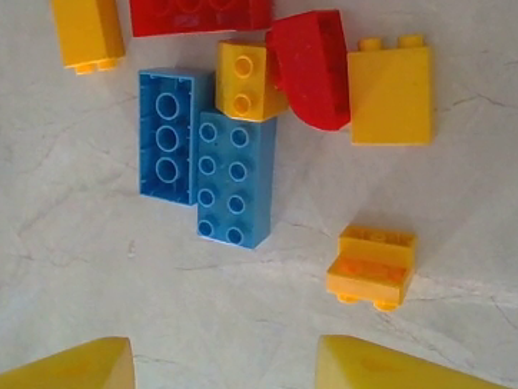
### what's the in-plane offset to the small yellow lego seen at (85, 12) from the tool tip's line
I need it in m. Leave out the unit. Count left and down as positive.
(+0.068, -0.010)

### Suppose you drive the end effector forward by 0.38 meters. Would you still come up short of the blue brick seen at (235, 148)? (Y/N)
N

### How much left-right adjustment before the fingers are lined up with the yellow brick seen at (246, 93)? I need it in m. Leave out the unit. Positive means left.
-0.012

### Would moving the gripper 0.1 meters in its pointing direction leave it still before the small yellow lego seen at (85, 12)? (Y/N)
Y

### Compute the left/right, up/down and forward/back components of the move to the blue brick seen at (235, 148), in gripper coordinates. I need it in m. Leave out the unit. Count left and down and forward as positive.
(-0.008, +0.040, +0.166)

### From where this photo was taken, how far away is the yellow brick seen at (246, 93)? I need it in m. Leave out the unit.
0.236

